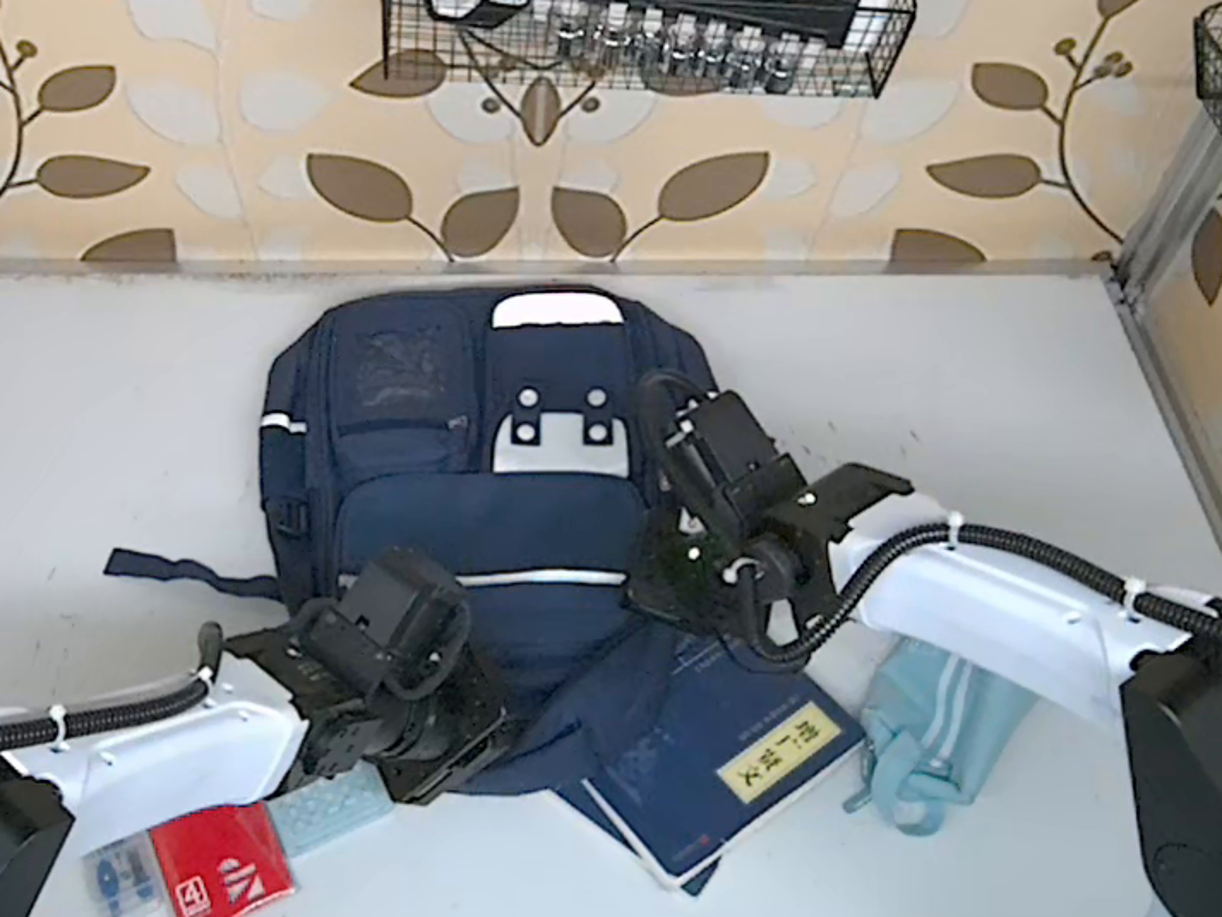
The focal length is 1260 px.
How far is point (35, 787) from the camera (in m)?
0.477
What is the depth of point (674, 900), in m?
0.857
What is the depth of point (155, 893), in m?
0.858
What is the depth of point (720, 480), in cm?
72.9
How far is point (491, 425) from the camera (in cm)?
104.9
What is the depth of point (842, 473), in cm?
71.0
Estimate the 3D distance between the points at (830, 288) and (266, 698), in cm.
79.1
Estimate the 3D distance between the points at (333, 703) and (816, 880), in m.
0.417
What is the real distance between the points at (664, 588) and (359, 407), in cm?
33.4
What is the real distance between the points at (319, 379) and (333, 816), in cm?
36.7
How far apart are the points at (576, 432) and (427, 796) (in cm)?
34.9
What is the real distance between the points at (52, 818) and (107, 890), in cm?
43.9
